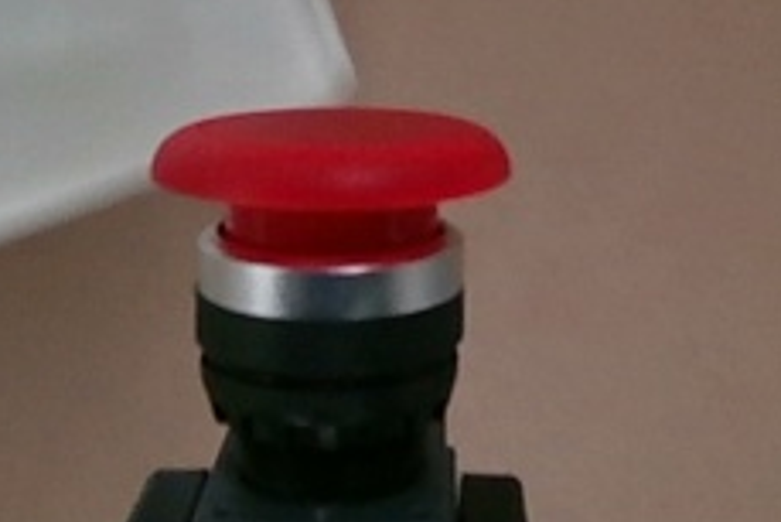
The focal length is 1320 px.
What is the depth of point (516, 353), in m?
0.436
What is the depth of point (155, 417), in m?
0.428
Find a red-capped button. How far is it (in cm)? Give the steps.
Position in the image: (325, 182)
Endpoints: (158, 184), (503, 184)
Apparent size = 503 − 158 = 345 px
True size ≈ 3.8 cm
Distance from the camera = focal length × true size ÷ apparent size = 1320 × 3.8 ÷ 345 = 14.5 cm
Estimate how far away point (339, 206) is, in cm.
13.7
